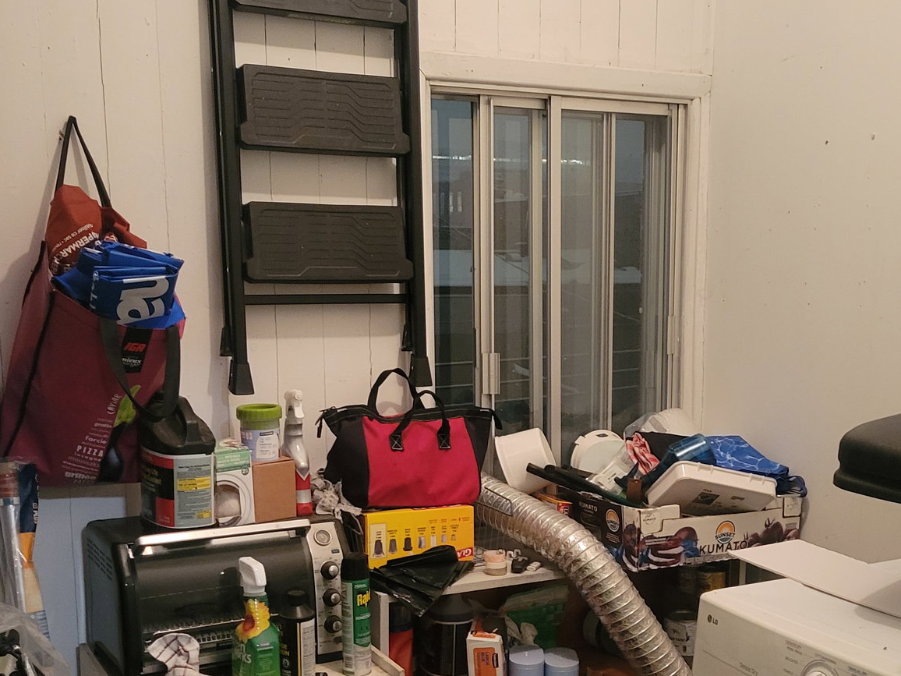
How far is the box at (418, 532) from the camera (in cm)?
282.6
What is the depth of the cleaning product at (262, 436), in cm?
258.5
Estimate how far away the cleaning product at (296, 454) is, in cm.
269.6
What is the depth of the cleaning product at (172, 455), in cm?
252.7
